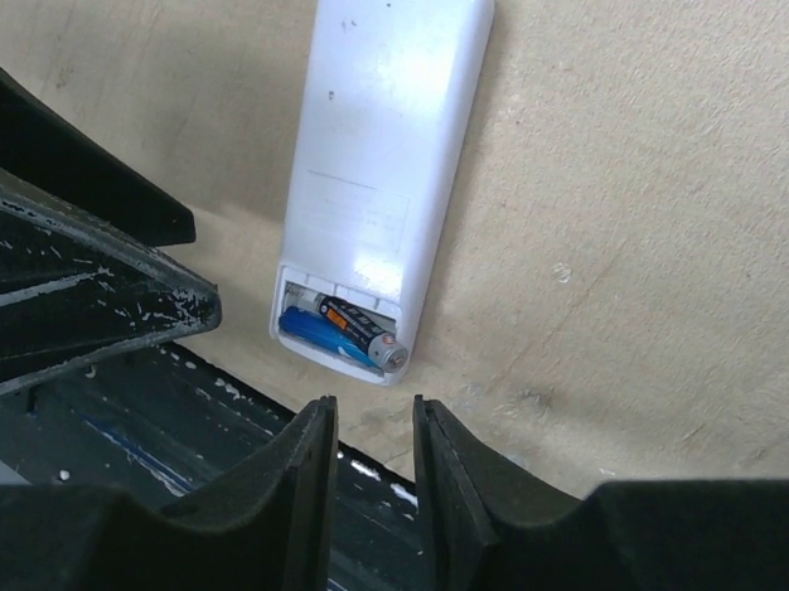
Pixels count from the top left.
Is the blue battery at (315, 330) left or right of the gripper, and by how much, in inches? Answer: 0.9 inches left, more or less.
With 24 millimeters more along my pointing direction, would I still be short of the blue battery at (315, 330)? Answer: Yes.
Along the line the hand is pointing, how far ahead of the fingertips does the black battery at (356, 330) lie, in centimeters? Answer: Approximately 3.8 centimeters.
